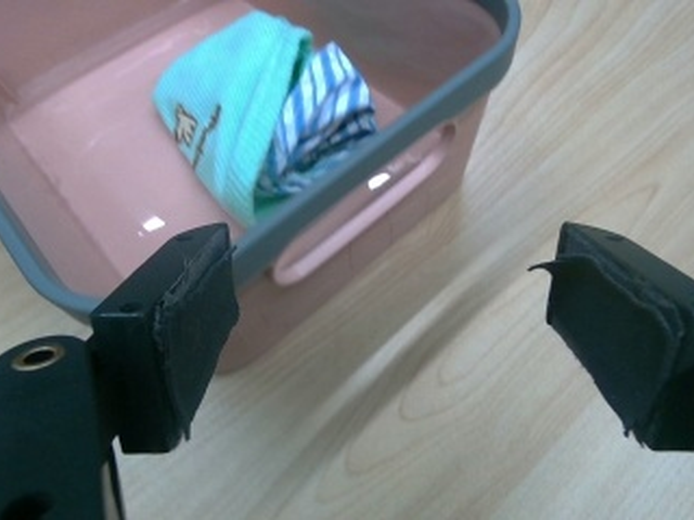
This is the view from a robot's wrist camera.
How far from the camera would you say pixel (x=682, y=107) is (centimetres)? Number only.
Answer: 25.9
Please report how much more distance separates the camera from pixel (x=582, y=167) than from pixel (x=293, y=319). I need it in centimetres. Number only.
Answer: 4.0
Looking at this photo, what's the depth of pixel (x=261, y=35) (centimetres)? Number only.
Answer: 24.7
Compute the depth of pixel (x=647, y=178) in camera coordinates. I need it in centimetres. Number only.
Answer: 23.8
How far does pixel (x=261, y=35) sit from pixel (x=469, y=410) (centimetres)? Number only.
Answer: 21.1
